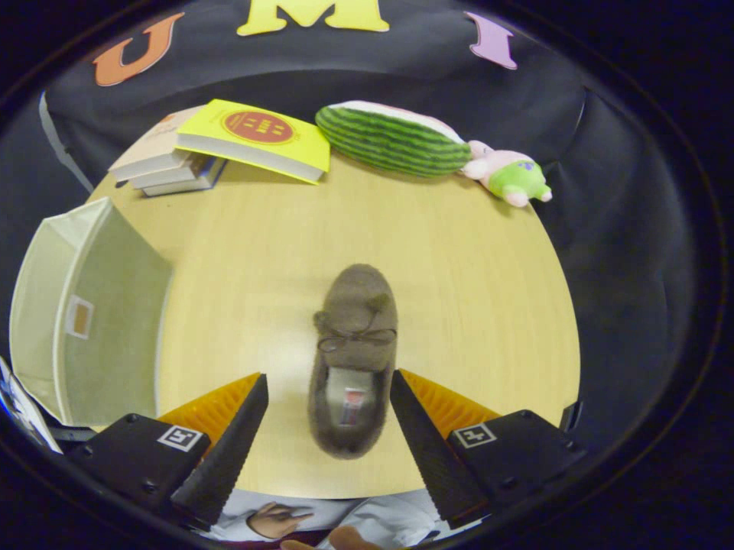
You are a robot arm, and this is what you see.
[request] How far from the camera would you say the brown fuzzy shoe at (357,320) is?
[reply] The camera is 211 mm from the brown fuzzy shoe at (357,320).
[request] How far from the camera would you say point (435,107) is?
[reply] The camera is 523 mm from point (435,107).
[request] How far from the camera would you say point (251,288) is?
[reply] The camera is 294 mm from point (251,288).
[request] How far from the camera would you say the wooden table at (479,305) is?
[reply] The camera is 350 mm from the wooden table at (479,305).
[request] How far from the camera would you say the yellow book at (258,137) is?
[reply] The camera is 319 mm from the yellow book at (258,137).
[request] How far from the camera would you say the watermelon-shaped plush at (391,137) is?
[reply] The camera is 366 mm from the watermelon-shaped plush at (391,137).
